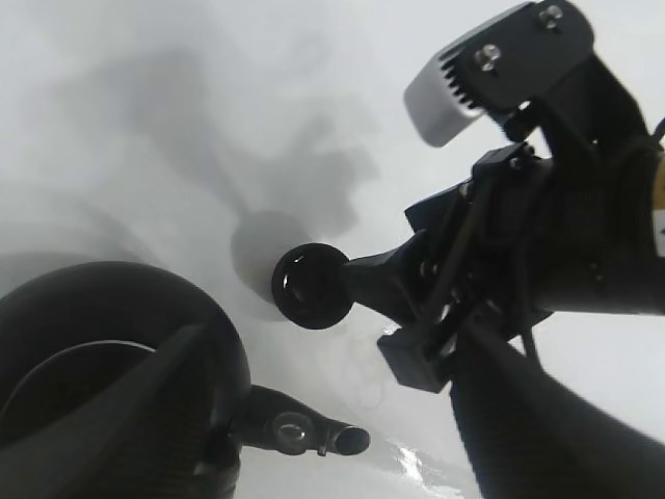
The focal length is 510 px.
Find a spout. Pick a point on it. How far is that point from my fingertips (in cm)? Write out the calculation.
Where the fingertips would meet: at (330, 361), depth ≈ 12.1 cm
Spout: at (273, 421), depth ≈ 23.7 cm
Ahead = object depth − fingertip depth = 23.7 − 12.1 = 11.6 cm
Right of the fingertips ≈ -2.6 cm
Down from the fingertips ≈ 5.8 cm
Distance = √(ahead² + right² + down²) = √(11.6² + (-2.6)² + 5.8²) = 13.2 cm
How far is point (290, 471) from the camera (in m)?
0.312
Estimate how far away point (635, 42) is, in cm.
45.4
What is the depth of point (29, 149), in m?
0.276
